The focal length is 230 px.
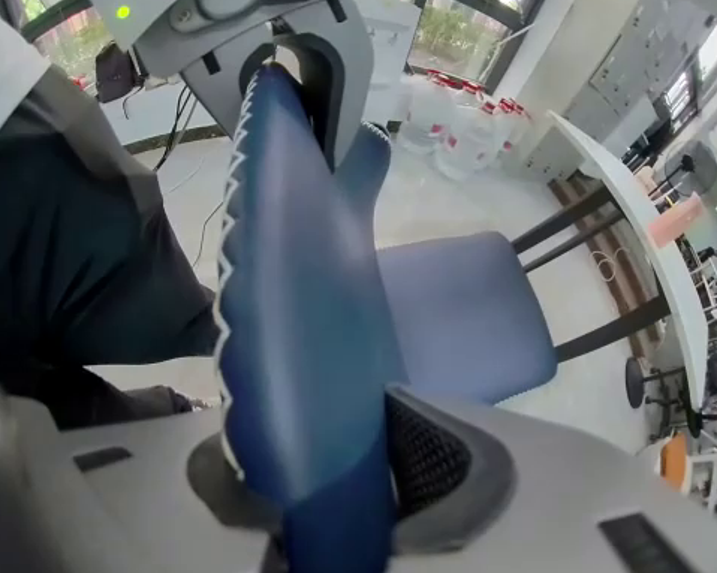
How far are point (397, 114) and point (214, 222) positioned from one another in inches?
52.04

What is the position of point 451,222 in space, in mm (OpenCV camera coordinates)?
(522, -357, 1187)

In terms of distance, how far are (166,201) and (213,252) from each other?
446 mm

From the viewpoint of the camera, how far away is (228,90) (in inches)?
3.24

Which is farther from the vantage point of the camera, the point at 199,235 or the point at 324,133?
the point at 199,235

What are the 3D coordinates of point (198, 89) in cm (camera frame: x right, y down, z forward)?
(-7.9, -9.8, 7.3)

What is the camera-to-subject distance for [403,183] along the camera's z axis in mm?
1235

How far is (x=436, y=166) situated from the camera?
53.14 inches

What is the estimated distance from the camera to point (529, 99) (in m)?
1.145

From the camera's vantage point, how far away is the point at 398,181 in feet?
4.039

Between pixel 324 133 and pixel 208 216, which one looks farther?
pixel 208 216

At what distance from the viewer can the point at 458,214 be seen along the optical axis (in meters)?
1.224

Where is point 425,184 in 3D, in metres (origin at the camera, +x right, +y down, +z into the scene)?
(0.414, -0.616, 1.269)

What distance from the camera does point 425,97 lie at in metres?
1.070

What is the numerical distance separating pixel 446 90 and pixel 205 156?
1471 millimetres

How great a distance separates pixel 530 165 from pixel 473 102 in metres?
0.839

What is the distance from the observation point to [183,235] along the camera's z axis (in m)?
0.858

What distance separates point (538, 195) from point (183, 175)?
2.581 metres

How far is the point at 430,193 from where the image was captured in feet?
4.088

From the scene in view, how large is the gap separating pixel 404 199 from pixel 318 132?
115.5 cm
